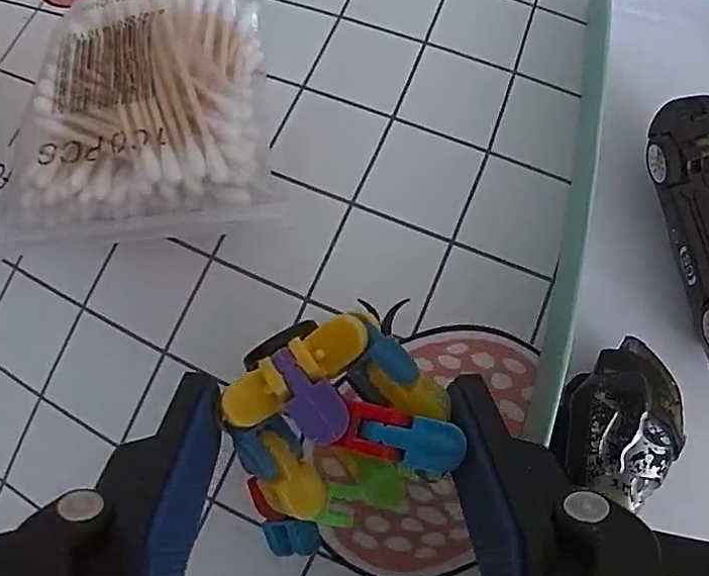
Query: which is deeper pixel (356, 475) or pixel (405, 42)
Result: pixel (405, 42)
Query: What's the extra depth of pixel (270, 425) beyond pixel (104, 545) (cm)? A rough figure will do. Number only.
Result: 4
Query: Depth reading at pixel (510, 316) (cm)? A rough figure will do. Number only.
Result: 16
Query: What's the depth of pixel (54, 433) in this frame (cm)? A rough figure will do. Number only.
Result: 16
